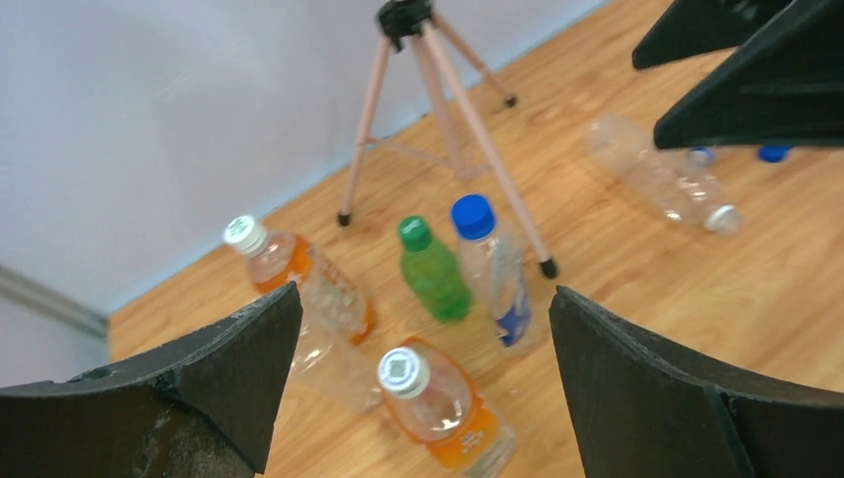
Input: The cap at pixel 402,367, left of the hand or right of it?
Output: left
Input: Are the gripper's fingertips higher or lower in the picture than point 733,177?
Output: lower
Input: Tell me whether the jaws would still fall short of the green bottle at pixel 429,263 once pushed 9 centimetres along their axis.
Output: yep
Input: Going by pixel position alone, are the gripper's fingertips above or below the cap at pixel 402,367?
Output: above
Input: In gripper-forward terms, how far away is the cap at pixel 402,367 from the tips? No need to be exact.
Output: 0.03 metres
